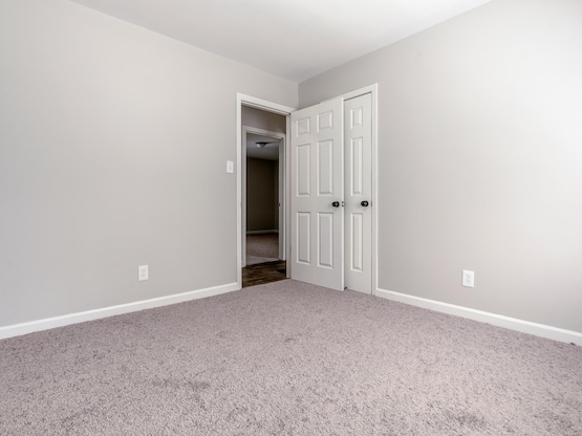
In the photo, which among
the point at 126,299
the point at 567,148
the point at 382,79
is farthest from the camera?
the point at 382,79

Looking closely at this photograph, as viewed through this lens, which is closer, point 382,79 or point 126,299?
point 126,299

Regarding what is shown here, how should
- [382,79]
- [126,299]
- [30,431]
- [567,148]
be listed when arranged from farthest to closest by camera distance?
[382,79], [126,299], [567,148], [30,431]

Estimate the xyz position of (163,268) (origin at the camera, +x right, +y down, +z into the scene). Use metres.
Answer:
(-1.18, 0.47, 2.89)

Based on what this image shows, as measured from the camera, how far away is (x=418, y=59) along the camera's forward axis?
2.89 meters

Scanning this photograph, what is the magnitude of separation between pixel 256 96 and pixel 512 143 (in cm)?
251

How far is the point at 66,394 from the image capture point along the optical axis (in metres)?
1.47

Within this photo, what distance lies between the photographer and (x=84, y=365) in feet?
5.73

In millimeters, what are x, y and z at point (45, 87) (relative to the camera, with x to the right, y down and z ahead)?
(-1788, -950, 2248)

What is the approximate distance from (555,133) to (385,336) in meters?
1.78

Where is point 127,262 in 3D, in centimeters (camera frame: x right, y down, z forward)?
(-140, 38, 268)

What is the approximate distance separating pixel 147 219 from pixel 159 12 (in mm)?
1701

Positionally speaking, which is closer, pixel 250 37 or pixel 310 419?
pixel 310 419

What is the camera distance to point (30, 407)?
1.37 metres

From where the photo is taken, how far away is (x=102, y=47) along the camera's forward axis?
251 cm

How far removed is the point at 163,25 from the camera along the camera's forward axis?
8.86ft

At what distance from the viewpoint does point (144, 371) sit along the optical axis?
1687mm

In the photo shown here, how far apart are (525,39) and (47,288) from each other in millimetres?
3881

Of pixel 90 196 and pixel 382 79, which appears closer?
pixel 90 196

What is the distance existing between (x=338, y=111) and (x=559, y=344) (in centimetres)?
267

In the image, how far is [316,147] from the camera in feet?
12.2

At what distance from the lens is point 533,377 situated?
1700 millimetres

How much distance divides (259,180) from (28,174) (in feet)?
29.3
